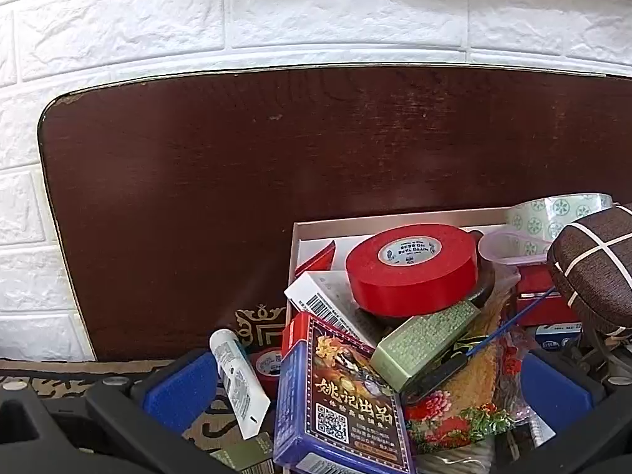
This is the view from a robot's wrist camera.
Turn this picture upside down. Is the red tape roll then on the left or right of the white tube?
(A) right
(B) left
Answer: B
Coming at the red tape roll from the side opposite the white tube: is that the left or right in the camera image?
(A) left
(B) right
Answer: B
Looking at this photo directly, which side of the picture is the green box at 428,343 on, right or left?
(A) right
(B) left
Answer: A
